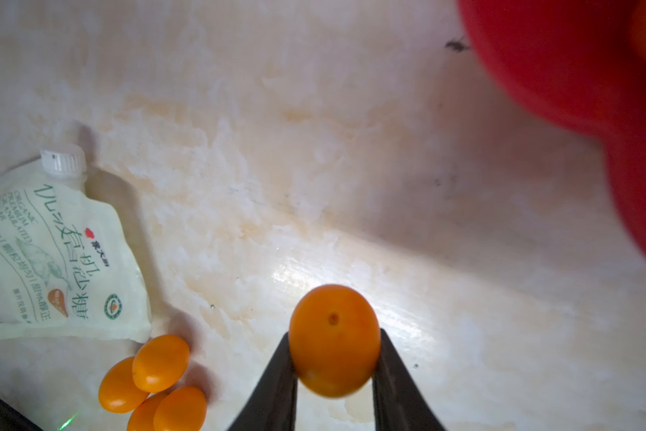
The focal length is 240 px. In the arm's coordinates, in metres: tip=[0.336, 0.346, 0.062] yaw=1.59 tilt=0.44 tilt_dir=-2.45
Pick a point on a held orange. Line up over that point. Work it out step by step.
Held orange: pixel (334, 339)
Spot straight below the gripper: (332, 343)
Error right in the image ≈ 0.006 m
Error up in the image ≈ 0.015 m
Image right, in the arm's axes = (cos(yaw), sin(yaw)) = (cos(1.59), sin(1.59)) = (-0.019, 1.000)
Image up, in the arm's axes = (-sin(yaw), cos(yaw)) = (-1.000, -0.019)
Move = error right × image right + error up × image up = 0.006 × (-0.019, 1.000) + 0.015 × (-1.000, -0.019) = (-0.015, 0.006) m
Goal = tip + move = (0.336, 0.346) + (-0.015, 0.006) = (0.321, 0.352) m
Distance to move = √((-0.015)² + 0.006²) = 0.016 m
Lined up to begin with (within 0.02 m)? 0.016 < 0.02, so yes
